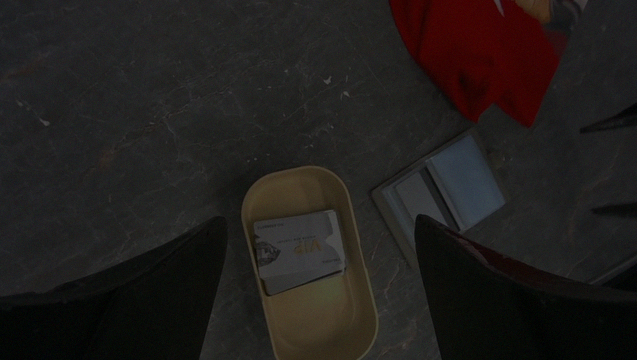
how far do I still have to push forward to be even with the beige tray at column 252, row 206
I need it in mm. Roughly 104 mm
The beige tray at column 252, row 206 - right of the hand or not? No
